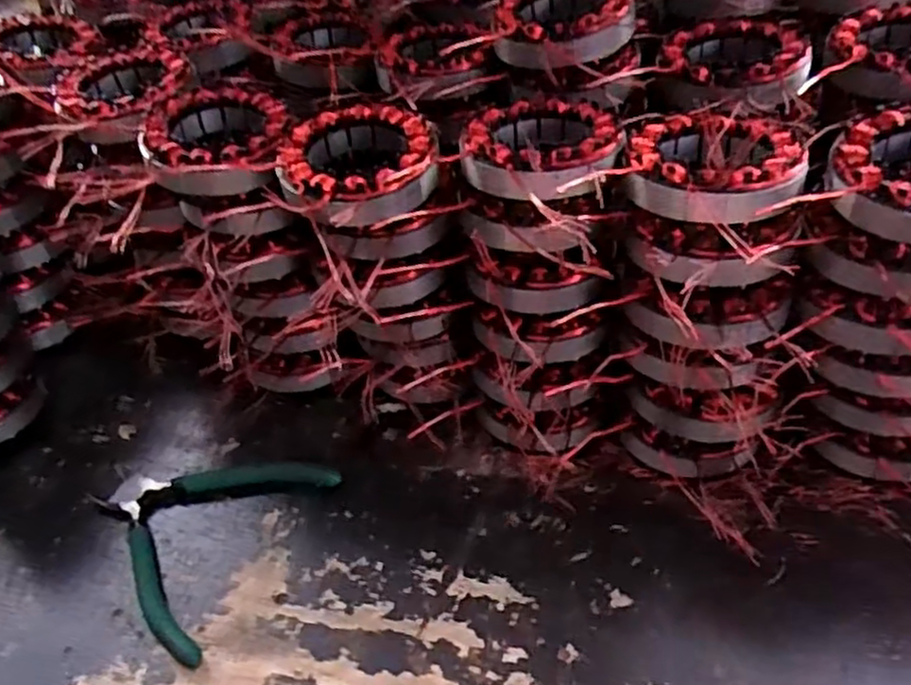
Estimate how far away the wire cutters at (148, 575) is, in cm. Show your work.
Opposite edges: (119, 486), (337, 486)
Actual span ≈ 13.1 cm
Span in the image = 337 - 119 = 218 px
Focal length ≈ 730 px
Distance from the camera = focal length × actual span / span in the image = 730 × 13.1 / 218 = 43.9 cm
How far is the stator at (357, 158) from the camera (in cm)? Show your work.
Opposite edges: (275, 165), (438, 165)
Actual span ≈ 9.1 cm
Span in the image = 438 - 275 = 163 px
Distance from the camera = focal length × actual span / span in the image = 730 × 9.1 / 163 = 40.8 cm
